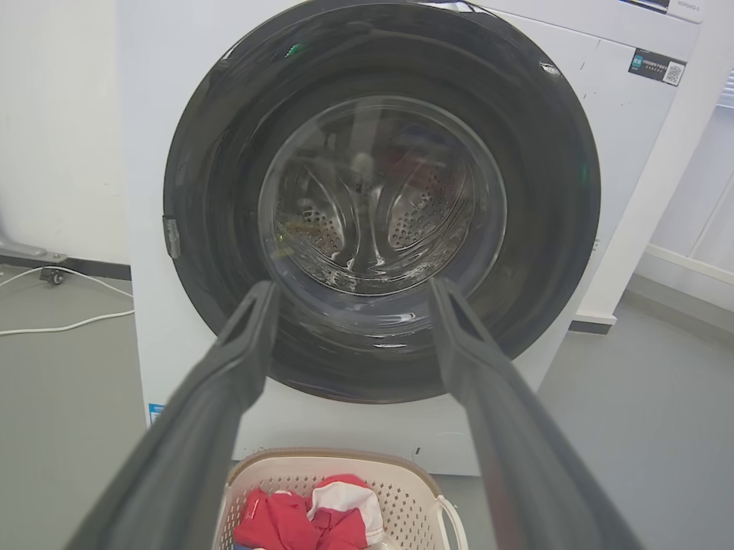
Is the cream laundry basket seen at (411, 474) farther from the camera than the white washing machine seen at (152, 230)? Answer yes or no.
yes
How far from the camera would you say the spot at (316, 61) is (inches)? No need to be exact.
14 in
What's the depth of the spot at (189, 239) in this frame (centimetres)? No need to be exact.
42 cm
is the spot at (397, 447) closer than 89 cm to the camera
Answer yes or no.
yes
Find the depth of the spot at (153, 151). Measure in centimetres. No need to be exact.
40 cm
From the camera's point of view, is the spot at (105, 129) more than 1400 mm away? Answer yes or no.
no
